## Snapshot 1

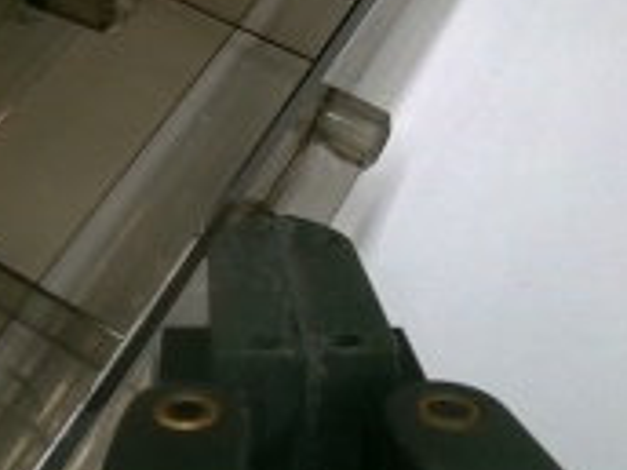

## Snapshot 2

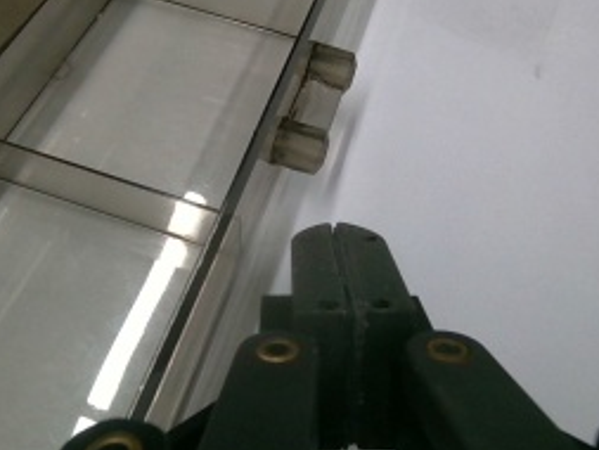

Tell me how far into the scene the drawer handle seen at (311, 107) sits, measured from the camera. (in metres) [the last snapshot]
Around 0.135 metres.

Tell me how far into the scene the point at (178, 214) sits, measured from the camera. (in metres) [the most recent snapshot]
Around 0.122 metres.

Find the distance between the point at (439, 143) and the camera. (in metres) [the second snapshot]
0.138 metres or so.

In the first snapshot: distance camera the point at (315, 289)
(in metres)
I'd estimate 0.084 metres.

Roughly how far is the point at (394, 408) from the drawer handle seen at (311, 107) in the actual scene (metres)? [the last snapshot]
They're about 0.084 metres apart.

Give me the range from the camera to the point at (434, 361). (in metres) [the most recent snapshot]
0.065 metres or so.

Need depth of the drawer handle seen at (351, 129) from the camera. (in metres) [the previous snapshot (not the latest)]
I'd say 0.119 metres.

